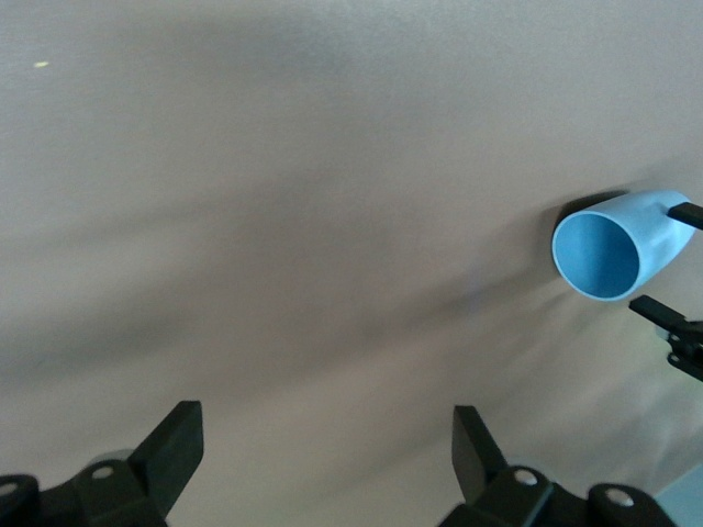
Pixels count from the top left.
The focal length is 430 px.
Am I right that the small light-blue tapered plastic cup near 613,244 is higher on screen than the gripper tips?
yes
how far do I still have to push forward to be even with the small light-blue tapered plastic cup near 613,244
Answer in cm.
roughly 23.0 centimeters
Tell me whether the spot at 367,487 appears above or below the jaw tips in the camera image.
below
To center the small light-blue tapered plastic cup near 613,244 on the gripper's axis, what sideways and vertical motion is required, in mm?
right by 247 millimeters and up by 64 millimeters
